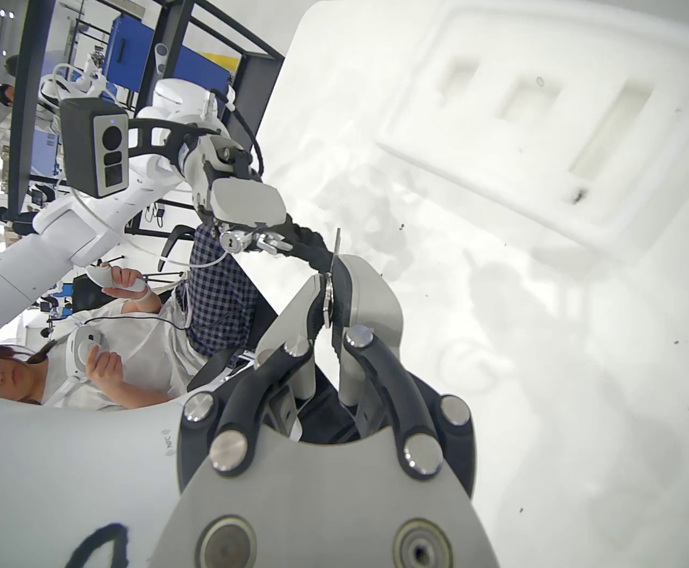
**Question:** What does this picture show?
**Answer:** It shows two robot grippers meeting over a white surface next to a white slotted tray, with a person holding white devices in the background.

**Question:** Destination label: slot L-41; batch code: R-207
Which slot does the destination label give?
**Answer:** The destination label gives slot L-41.

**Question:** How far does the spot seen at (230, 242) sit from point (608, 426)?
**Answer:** 15.5 inches

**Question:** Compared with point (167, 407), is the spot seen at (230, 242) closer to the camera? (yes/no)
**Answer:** yes

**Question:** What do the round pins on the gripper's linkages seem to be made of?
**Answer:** They seem to be made of shiny metal.

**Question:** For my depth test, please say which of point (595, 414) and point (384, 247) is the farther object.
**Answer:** point (384, 247)

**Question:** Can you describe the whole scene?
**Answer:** A grey and black gripper reaches over a white surface, with a white tray that has recessed slots lying on it. Another robot arm, white with a black camera-like box mounted on it, reaches in from the left. Behind it, a person in a white top and checked bottoms holds white handheld devices, and there is a dark frame with blue items in the background.

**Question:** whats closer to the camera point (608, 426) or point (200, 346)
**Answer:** point (608, 426)

